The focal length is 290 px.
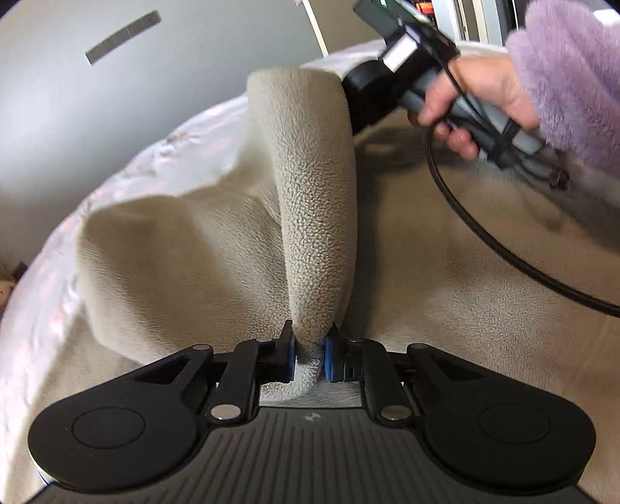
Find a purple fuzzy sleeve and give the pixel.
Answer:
(569, 73)

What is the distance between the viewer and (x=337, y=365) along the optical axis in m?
0.096

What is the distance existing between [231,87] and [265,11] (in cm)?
50.1

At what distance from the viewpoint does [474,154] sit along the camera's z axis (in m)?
0.197

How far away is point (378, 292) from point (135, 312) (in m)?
0.142

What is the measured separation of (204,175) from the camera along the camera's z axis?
0.391 m

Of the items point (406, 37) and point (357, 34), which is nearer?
point (406, 37)

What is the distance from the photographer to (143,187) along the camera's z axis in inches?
18.54

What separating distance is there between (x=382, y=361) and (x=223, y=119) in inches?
25.54

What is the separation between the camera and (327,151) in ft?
0.445

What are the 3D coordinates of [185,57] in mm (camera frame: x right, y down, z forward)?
(-653, -1032, 1123)

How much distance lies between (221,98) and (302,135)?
1.515 metres

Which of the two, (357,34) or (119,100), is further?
(357,34)

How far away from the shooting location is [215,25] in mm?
1092

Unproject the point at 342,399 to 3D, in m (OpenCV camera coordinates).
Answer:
(0.015, 0.069, 0.128)

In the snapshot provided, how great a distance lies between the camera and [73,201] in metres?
1.154

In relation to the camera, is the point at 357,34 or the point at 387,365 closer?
the point at 387,365

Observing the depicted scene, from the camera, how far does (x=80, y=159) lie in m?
1.086
